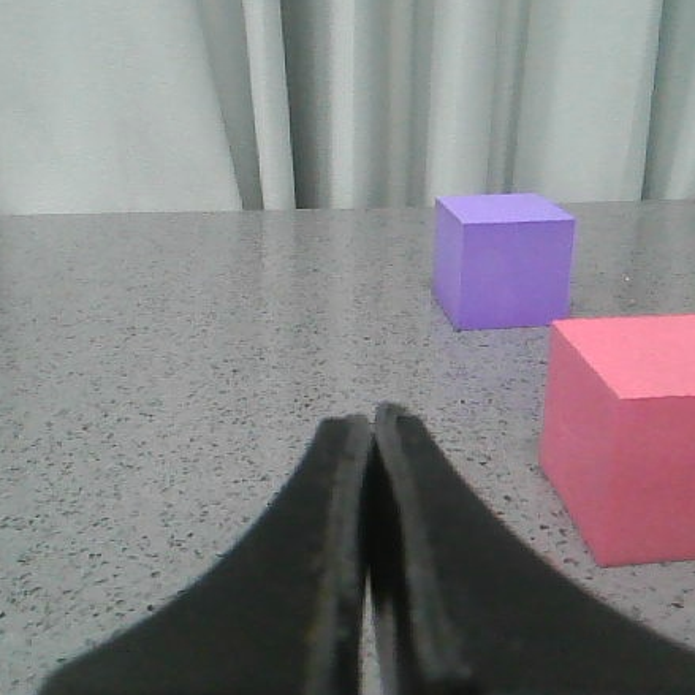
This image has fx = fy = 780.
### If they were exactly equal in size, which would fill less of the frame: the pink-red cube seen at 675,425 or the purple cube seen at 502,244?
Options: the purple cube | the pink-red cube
the purple cube

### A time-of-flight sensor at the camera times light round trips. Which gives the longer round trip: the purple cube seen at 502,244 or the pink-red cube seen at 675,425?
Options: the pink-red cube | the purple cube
the purple cube

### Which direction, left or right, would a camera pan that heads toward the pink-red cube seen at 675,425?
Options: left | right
right

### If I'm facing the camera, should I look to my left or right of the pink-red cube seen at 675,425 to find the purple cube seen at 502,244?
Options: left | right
right

